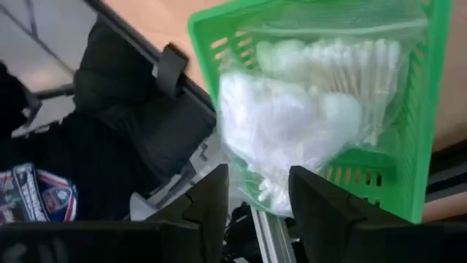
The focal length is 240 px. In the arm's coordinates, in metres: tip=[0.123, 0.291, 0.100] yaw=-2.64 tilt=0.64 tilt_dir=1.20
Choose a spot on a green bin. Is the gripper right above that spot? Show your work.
Green bin: pixel (422, 146)
Going straight down, the gripper lands at: (289, 121)
Gap right in the picture ~ 0.066 m
Gap up in the picture ~ 0.005 m (measured in the arm's xy plane; from this camera angle, the point appears below the landing spot)
Picture right, in the arm's axes = (cos(yaw), sin(yaw)) = (cos(-2.64), sin(-2.64)) = (-0.877, -0.481)
Picture up, in the arm's axes = (-sin(yaw), cos(yaw)) = (0.481, -0.877)
Move = gap right * picture right + gap up * picture up = 0.066 * (-0.877, -0.481) + 0.005 * (0.481, -0.877) = (-0.055, -0.036) m
Goal = tip + move = (0.123, 0.291) + (-0.055, -0.036) = (0.068, 0.255) m
Distance to move = sqrt((-0.055)**2 + (-0.036)**2) = 0.066 m
Lined up (within 0.02 m)? 0.066 >= 0.02, so no
